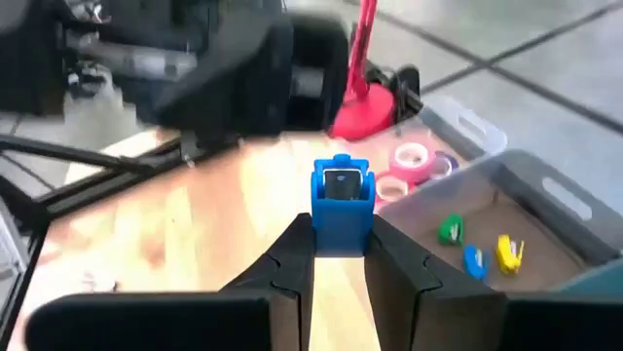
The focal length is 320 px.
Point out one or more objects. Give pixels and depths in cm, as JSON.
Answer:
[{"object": "small blue stapler", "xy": [342, 198], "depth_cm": 9.3}]

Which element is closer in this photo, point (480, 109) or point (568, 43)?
point (480, 109)

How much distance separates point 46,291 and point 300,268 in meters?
0.616

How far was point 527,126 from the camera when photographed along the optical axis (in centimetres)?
164.9

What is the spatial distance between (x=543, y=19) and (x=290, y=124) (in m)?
2.982

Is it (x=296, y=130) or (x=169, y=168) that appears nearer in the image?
(x=296, y=130)

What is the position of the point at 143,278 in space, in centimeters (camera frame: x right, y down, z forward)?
(-24.7, 15.5, 46.8)

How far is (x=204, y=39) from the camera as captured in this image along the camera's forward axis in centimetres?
15.7

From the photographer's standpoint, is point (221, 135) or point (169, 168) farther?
point (169, 168)

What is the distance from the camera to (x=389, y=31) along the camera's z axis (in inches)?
109.34

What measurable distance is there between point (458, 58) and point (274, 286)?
255.6 cm

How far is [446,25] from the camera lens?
259.5 cm

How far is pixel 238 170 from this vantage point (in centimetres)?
58.7

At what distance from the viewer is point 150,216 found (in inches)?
21.93

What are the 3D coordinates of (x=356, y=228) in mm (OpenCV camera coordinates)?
(14, 16, 92)

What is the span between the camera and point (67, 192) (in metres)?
0.634

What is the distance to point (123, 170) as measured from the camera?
604 millimetres

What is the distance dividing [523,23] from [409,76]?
2.414m
